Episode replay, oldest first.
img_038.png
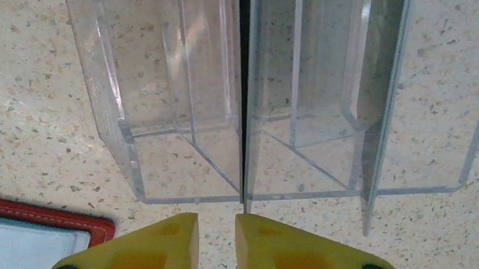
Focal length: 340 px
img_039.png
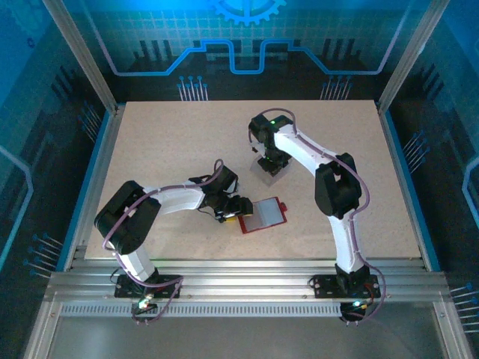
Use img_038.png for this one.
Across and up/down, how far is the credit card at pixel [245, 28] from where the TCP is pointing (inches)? right 0.4 in / up 1.5 in
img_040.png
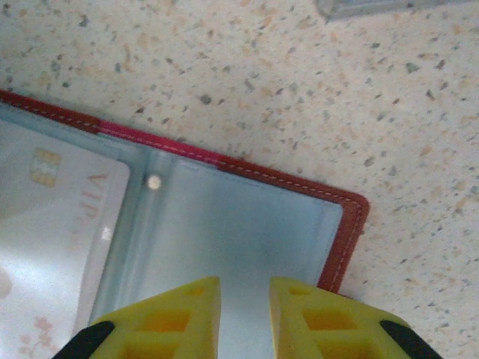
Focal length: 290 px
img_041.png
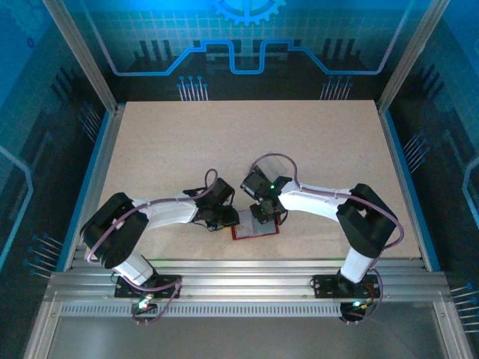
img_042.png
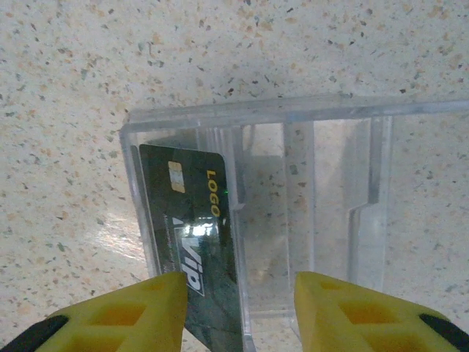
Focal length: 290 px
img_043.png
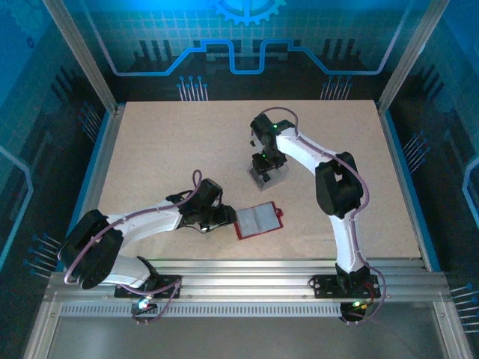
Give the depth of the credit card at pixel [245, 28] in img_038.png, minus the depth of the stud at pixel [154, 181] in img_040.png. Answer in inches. 1.3 in
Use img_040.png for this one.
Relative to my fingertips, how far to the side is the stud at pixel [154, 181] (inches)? left 1.2 in
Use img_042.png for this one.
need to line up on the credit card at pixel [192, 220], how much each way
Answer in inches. left 0.7 in / up 0.6 in
